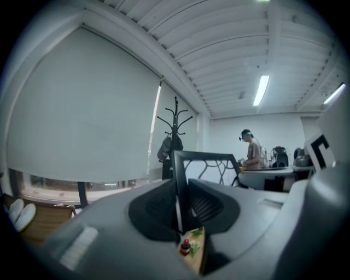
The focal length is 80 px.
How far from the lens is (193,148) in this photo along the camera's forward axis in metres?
2.254

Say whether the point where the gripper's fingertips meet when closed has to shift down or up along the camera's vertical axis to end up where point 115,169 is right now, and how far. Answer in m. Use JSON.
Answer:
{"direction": "down", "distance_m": 0.290}

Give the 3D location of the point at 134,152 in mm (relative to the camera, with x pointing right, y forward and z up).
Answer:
(-545, 958, -180)

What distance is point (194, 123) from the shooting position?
2.452m

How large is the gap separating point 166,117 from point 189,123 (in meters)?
0.822

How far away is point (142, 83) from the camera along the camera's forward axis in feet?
3.431

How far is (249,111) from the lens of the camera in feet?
7.820

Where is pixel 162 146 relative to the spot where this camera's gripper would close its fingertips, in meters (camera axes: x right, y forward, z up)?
(-0.170, 0.735, -0.028)

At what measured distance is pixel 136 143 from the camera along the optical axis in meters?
0.983

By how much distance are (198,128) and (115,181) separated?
2.415 metres

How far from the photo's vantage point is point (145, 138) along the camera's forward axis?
109.3cm

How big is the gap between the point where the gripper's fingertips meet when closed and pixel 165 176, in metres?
0.984

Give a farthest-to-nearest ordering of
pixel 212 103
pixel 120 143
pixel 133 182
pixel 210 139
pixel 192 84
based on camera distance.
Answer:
pixel 210 139
pixel 212 103
pixel 192 84
pixel 133 182
pixel 120 143

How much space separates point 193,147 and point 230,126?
1.794 m

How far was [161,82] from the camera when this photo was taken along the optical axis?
53.67 inches

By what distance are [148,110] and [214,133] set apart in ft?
8.948

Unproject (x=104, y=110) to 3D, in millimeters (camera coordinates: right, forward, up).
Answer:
(-775, 669, 291)

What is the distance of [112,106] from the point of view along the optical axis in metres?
0.738

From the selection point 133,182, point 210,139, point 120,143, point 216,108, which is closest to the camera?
point 120,143

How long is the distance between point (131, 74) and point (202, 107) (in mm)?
2094

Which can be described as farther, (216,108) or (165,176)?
(216,108)

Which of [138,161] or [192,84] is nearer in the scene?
[138,161]

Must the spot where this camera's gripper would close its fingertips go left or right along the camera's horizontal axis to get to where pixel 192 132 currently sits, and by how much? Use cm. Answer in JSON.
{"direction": "right", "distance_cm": 37.7}

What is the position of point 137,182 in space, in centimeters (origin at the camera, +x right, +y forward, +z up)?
(-58.1, 102.5, -63.5)

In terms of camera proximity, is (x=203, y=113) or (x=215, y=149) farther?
(x=215, y=149)

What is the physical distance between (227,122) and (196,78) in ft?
6.837

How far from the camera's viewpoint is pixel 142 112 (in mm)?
1067
